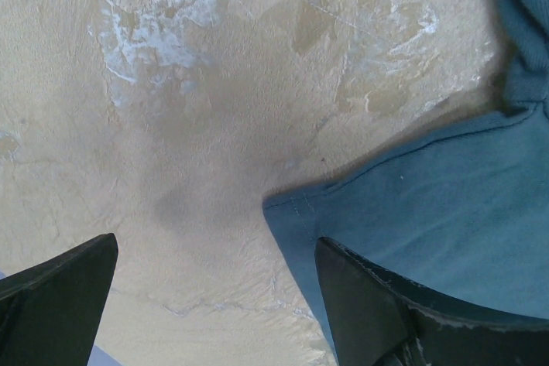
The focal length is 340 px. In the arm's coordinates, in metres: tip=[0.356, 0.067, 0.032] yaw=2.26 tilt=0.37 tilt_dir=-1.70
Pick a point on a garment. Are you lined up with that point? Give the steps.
Garment: at (443, 210)
Spot straight below the gripper: (227, 214)
Gap right in the image ≈ 0.090 m
Gap up in the image ≈ 0.020 m
Image right, in the arm's axes = (cos(yaw), sin(yaw)) = (cos(2.26), sin(2.26)) = (-0.636, 0.772)
Image up, in the arm's axes = (-sin(yaw), cos(yaw)) = (-0.772, -0.636)
Move = gap right × image right + gap up × image up = 0.090 × (-0.636, 0.772) + 0.020 × (-0.772, -0.636) = (-0.073, 0.057) m
Target = tip + move = (0.356, 0.067) + (-0.073, 0.057) = (0.283, 0.124) m
Length of the move = √((-0.073)² + 0.057²) = 0.093 m
Lined up (within 0.02 m)? 0.093 ≥ 0.02, so no
